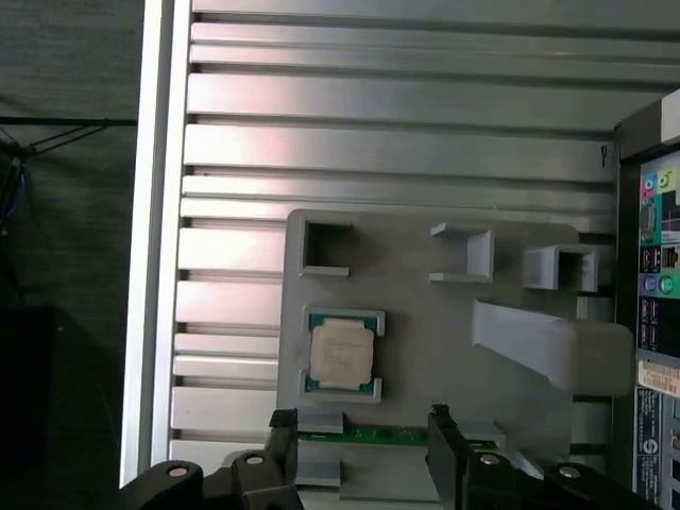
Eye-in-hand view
In this picture, how far from the camera is the thin green memory stick at pixel <388, 434>?
A) 0.630 metres
B) 0.295 metres
C) 0.065 metres
D) 0.138 metres
B) 0.295 metres
is the camera less than 0.13 metres away from the cpu at pixel <340, 354>
A) Yes
B) No
B) No
I'd like the distance from the camera to point <529, 493>.
A) 0.103 metres
B) 0.172 metres
A) 0.103 metres
How far is the cpu at pixel <340, 354> from the thin green memory stick at pixel <388, 434>?
A) 0.028 metres
B) 0.102 metres
C) 0.043 metres
D) 0.066 metres
D) 0.066 metres
Please compute the straight-line distance between point <531, 374> and point <527, 65>.
A) 0.235 metres
B) 0.123 metres
A) 0.235 metres
whats closer to the camera point <37, 234> or point <502, 447>
A) point <502, 447>
B) point <37, 234>
A) point <502, 447>
So how far away from us is point <531, 374> in this picture?
A) 0.309 metres
B) 0.630 metres
A) 0.309 metres
What's the distance to point <527, 65> from the camera position?
A) 0.323 metres
B) 0.583 metres
A) 0.323 metres
